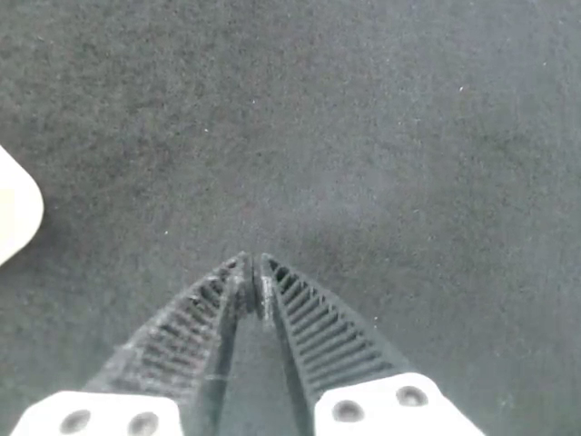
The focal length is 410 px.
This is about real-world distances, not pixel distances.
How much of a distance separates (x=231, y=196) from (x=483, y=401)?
134mm

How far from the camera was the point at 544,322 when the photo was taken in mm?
181

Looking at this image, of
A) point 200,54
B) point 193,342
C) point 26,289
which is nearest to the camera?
point 193,342

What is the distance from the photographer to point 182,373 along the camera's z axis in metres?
0.086

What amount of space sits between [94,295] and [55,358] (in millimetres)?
25

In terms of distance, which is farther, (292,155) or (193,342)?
(292,155)

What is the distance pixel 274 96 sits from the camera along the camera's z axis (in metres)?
0.176

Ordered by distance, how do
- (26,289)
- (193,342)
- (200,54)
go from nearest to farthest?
1. (193,342)
2. (26,289)
3. (200,54)

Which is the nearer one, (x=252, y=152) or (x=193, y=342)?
(x=193, y=342)

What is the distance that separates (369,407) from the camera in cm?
7.6

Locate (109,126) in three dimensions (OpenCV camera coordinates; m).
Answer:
(-0.069, -0.033, 0.163)

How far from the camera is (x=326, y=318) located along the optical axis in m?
0.101

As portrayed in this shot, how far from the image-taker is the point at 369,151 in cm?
17.9

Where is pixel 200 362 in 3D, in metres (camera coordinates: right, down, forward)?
(-0.018, 0.033, 0.089)

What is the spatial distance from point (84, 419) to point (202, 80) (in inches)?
5.30

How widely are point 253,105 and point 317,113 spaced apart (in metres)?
0.027

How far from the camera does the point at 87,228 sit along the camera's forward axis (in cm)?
15.7

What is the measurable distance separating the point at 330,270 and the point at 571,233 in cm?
11.5

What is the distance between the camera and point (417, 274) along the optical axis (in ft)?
0.573

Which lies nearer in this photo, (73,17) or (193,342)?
(193,342)

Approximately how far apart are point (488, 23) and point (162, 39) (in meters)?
0.152

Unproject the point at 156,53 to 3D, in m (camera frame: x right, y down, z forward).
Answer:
(-0.053, -0.065, 0.170)

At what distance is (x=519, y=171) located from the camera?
190 millimetres
